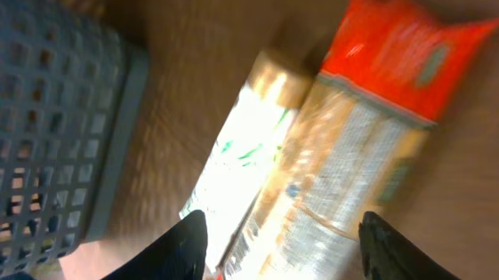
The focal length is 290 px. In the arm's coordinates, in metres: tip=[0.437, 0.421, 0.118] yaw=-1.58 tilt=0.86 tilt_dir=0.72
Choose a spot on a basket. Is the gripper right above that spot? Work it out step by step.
Basket: pixel (53, 121)
Where the gripper would land: (391, 199)
Gap right in the image ≈ -0.367 m
Gap up in the image ≈ 0.074 m
Image right, in the arm's axes = (cos(yaw), sin(yaw)) = (cos(-1.58), sin(-1.58)) = (-0.009, -1.000)
Image up, in the arm's axes = (-sin(yaw), cos(yaw)) = (1.000, -0.009)
Move = gap right · image right + gap up · image up = -0.367 · (-0.009, -1.000) + 0.074 · (1.000, -0.009) = (0.077, 0.366) m
Target = tip + move = (0.437, 0.421) + (0.077, 0.366) = (0.514, 0.787) m
Distance to move = √(0.077² + 0.366²) = 0.374 m
Lined up (within 0.02 m)? 0.374 ≥ 0.02, so no
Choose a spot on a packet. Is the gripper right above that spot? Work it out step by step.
Packet: pixel (356, 165)
Where the gripper would land: (391, 199)
Gap right in the image ≈ -0.012 m
Gap up in the image ≈ 0.021 m
Image right, in the arm's axes = (cos(yaw), sin(yaw)) = (cos(-1.58), sin(-1.58)) = (-0.009, -1.000)
Image up, in the arm's axes = (-sin(yaw), cos(yaw)) = (1.000, -0.009)
Move = gap right · image right + gap up · image up = -0.012 · (-0.009, -1.000) + 0.021 · (1.000, -0.009) = (0.021, 0.012) m
Target = tip + move = (0.437, 0.421) + (0.021, 0.012) = (0.458, 0.433) m
Distance to move = √(0.021² + 0.012²) = 0.024 m
Lined up (within 0.02 m)? 0.024 ≥ 0.02, so no
